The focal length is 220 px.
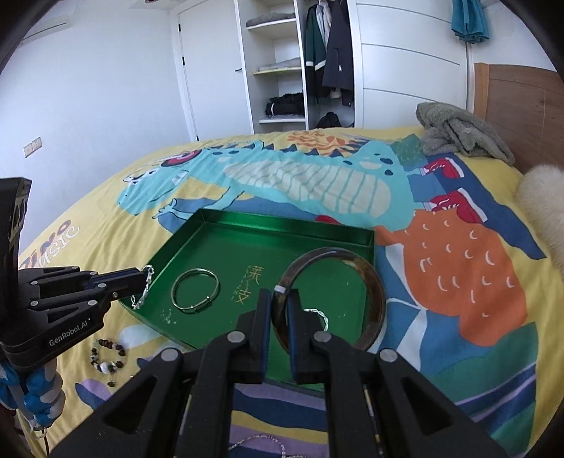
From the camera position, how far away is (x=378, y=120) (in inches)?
41.92

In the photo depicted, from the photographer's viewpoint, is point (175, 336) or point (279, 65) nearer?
point (175, 336)

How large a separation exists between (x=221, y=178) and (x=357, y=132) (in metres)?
0.66

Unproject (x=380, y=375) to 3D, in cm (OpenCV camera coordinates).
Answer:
(3.3, 4.5, 5.4)

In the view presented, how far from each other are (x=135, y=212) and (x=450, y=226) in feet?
2.21

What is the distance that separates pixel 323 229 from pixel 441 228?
201 millimetres

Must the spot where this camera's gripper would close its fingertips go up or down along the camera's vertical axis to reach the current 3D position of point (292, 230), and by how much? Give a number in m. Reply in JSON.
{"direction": "up", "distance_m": 0.046}

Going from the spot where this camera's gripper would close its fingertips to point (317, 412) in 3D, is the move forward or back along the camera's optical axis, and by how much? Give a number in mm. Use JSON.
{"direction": "forward", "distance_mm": 19}

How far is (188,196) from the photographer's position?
0.49 meters

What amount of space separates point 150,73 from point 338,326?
2.53 metres

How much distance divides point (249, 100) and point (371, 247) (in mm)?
1392

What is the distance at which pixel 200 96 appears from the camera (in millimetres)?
1870

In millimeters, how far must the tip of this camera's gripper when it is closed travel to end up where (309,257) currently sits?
31

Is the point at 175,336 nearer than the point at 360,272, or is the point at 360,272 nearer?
the point at 360,272

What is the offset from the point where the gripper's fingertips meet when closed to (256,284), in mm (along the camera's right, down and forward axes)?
(-30, 25, 144)

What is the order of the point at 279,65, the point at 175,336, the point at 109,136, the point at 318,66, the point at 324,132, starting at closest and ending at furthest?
the point at 175,336 → the point at 324,132 → the point at 318,66 → the point at 279,65 → the point at 109,136

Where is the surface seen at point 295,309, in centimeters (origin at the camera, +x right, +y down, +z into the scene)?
(0.8, 3.4, 9.9)

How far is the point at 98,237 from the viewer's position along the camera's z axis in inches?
15.76

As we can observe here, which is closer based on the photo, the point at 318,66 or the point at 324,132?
the point at 324,132

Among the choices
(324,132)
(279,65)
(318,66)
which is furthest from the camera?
(279,65)

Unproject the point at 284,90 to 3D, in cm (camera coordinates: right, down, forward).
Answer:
(5.0, -127.7, 157.0)

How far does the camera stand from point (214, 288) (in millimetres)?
273

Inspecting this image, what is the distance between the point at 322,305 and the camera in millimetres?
239

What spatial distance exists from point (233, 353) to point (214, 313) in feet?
0.63

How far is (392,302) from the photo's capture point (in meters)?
0.20

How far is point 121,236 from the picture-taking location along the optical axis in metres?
0.39

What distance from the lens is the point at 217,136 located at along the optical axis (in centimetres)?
214.6
